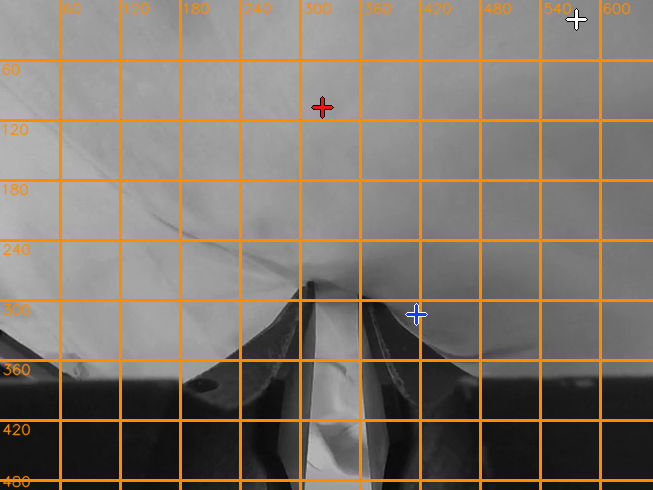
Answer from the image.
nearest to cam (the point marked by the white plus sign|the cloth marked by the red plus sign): point marked by the white plus sign
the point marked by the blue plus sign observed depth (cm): 15
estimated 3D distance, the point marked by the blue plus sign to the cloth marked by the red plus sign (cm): 7
